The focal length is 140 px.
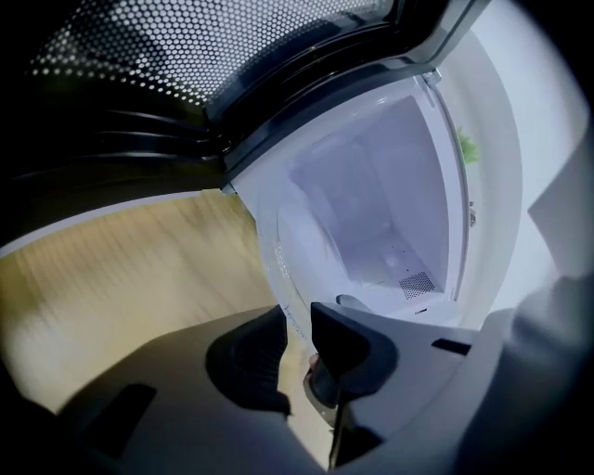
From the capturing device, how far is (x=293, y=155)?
0.420 feet

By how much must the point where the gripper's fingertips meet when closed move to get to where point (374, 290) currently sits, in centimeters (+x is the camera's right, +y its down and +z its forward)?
(15.5, 6.0, 15.6)

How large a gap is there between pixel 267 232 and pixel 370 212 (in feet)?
1.106

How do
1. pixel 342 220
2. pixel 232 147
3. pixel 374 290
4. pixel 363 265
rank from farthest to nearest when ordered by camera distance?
pixel 342 220 → pixel 363 265 → pixel 374 290 → pixel 232 147

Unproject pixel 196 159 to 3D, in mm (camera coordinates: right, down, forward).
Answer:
(-69, -54, 76)

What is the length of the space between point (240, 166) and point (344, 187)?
12.68 inches

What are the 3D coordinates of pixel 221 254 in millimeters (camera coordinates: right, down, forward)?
(-75, 17, 127)

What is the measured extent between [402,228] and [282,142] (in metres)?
0.361

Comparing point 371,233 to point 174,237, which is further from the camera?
point 371,233

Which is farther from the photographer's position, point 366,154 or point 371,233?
point 371,233

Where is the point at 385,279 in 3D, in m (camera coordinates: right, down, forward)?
(0.191, 0.092, 0.269)

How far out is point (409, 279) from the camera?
22.8 centimetres

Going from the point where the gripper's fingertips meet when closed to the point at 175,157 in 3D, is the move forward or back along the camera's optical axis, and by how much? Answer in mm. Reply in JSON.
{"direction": "back", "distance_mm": 48}

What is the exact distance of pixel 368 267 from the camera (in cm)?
32.8

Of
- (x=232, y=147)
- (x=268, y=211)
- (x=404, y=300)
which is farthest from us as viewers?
(x=404, y=300)

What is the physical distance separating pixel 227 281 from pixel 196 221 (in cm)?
6.5

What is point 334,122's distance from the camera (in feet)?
0.346

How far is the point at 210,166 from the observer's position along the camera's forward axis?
9.2 cm

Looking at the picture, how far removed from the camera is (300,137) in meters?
0.113

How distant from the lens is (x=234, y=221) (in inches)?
6.01

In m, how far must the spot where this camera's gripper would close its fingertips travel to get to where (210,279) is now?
0.088

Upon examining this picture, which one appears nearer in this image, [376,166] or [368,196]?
[376,166]

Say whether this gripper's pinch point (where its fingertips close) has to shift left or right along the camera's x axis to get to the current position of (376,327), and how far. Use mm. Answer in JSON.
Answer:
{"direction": "right", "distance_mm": 29}

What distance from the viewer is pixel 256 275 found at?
6.21 inches

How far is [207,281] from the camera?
10.9 cm

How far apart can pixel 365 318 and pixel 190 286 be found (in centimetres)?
12.8

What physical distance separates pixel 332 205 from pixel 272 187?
27.8cm
